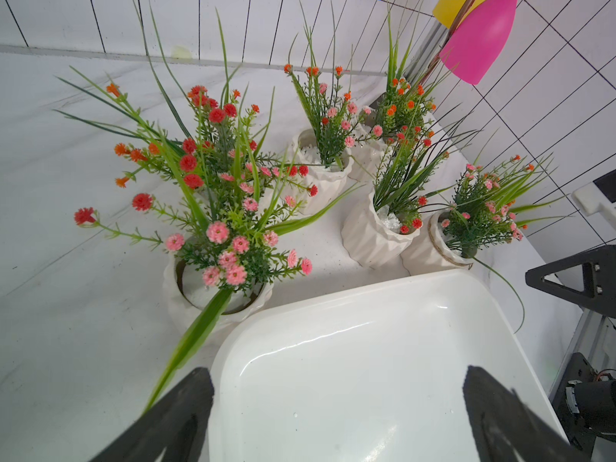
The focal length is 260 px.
Q1. How far off is the potted gypsophila near (374, 243) from the spot at pixel (81, 446), in cm?
A1. Best guess: 30.9 centimeters.

Q2. Find out if the spot at pixel (382, 117) is farther than 80 centimeters from the camera
Answer yes or no.
A2. no

Q3. If you stretched a string from the spot at pixel (595, 126) straight to the spot at pixel (382, 117), how long would it be, in cm?
A3. Around 48.9 centimeters, point to point.

Q4. Let me know the depth of the spot at pixel (595, 126). Report lengths in cm.
A4. About 46.8 centimeters.

